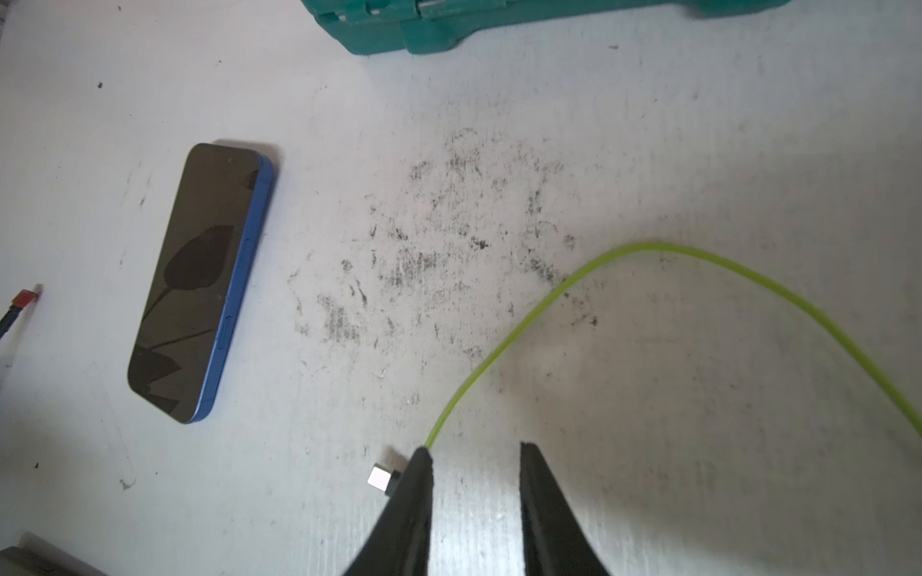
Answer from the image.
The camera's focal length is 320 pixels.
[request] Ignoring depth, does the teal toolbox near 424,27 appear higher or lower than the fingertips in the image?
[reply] higher
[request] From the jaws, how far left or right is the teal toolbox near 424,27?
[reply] left by 2.3 centimetres
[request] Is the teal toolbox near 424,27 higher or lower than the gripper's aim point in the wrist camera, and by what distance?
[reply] up by 12.0 centimetres
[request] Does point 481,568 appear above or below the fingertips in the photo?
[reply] below
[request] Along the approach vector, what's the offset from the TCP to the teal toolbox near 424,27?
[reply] approximately 12.1 centimetres
